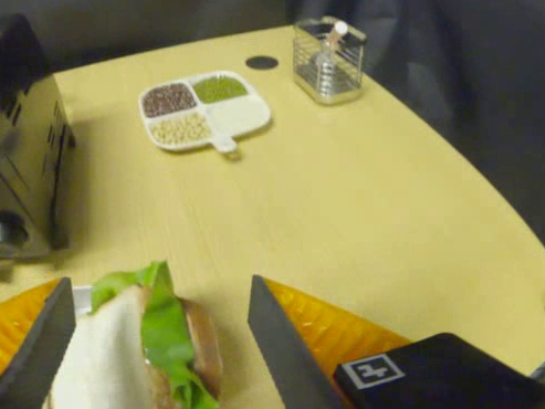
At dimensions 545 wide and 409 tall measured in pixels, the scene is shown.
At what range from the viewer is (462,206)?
0.36 metres

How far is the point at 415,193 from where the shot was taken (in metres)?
0.36

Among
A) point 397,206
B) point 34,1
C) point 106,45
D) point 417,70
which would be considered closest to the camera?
point 397,206

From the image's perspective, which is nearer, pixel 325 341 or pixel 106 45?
pixel 325 341

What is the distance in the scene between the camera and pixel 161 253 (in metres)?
0.30

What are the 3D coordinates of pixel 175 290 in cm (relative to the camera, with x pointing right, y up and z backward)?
(-7.4, -8.2, -28.1)

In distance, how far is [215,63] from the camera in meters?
0.51

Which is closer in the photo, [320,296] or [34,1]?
[320,296]

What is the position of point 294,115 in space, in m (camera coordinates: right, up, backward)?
(0.029, 0.119, -0.421)

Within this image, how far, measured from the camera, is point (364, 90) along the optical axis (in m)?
0.46

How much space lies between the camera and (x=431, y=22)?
62.8cm

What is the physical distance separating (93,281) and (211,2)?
56.7 centimetres

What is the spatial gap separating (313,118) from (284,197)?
0.435ft

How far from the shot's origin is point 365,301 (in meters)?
0.29

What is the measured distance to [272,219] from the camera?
0.33 meters

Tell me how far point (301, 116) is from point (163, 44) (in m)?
0.36

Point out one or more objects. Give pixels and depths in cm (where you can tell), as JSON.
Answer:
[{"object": "sandwich", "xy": [139, 370]}, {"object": "table", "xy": [373, 216], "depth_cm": 34.1}, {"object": "divided dish", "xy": [206, 109], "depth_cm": 41.3}]

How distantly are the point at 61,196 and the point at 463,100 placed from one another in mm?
752
